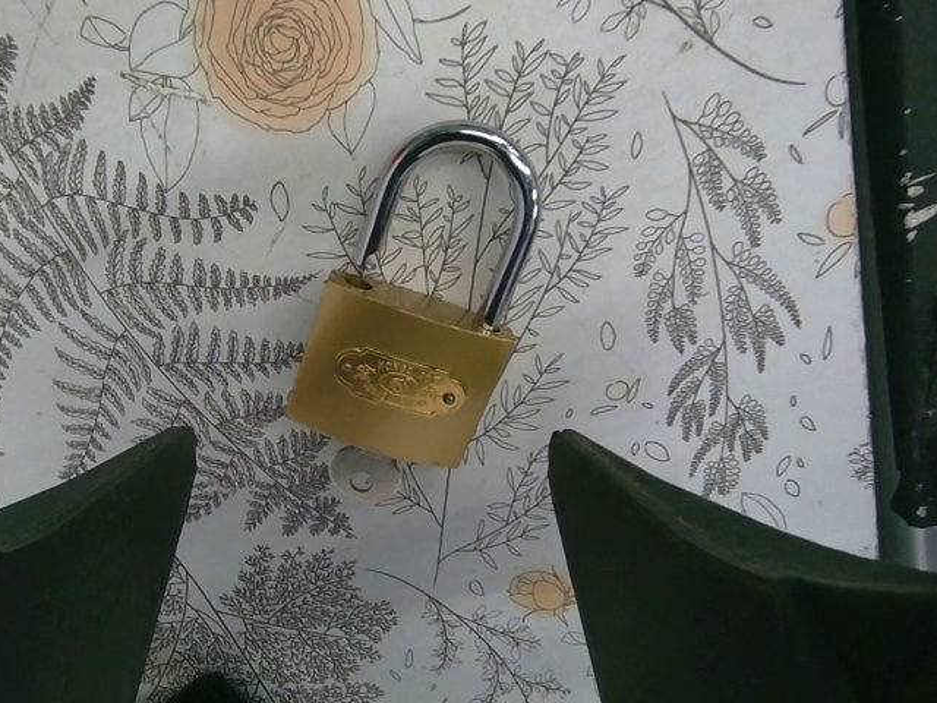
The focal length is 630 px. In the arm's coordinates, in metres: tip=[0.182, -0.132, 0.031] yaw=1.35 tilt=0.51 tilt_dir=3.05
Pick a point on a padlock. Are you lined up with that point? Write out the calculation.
Padlock: pixel (407, 352)
Spot straight below the gripper: (375, 425)
Offset right in the image ≈ 0.007 m
Offset up in the image ≈ 0.019 m
Image right, in the arm's axes = (cos(yaw), sin(yaw)) = (cos(1.35), sin(1.35)) = (0.219, 0.976)
Image up, in the arm's axes = (-sin(yaw), cos(yaw)) = (-0.976, 0.219)
Move = offset right × image right + offset up × image up = 0.007 × (0.219, 0.976) + 0.019 × (-0.976, 0.219) = (-0.017, 0.011) m
New position = tip + move = (0.182, -0.132) + (-0.017, 0.011) = (0.165, -0.121) m
Distance to move = √((-0.017)² + 0.011²) = 0.02025 m
Lined up (within 0.02 m)? 0.02025 ≥ 0.02, so no
